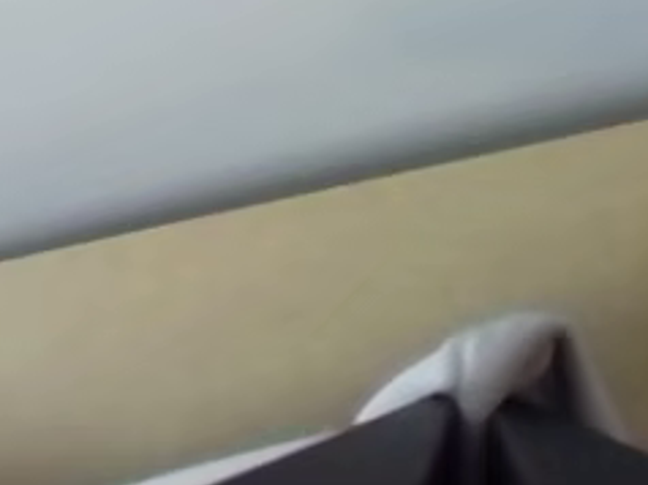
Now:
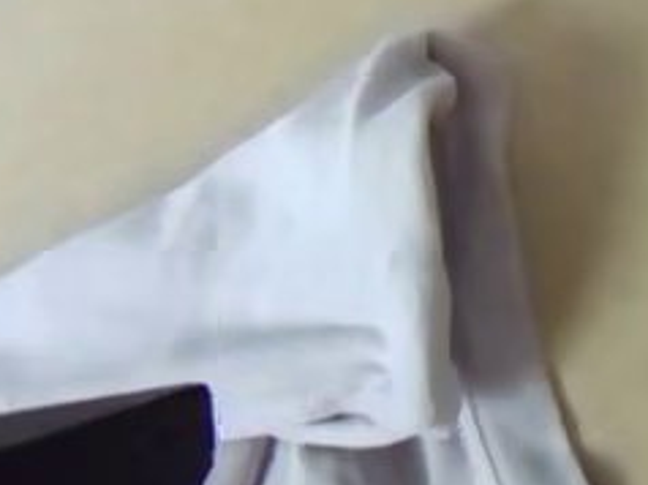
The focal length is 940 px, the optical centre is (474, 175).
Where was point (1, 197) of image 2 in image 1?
out of view
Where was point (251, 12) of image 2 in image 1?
out of view
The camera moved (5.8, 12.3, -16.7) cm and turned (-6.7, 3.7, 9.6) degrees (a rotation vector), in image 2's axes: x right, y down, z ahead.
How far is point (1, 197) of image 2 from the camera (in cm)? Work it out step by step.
In image 1: out of view, so can't triangulate
Estimated depth: about 36.6 cm
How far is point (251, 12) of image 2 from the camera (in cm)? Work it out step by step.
In image 1: out of view, so can't triangulate
Estimated depth: about 35.1 cm
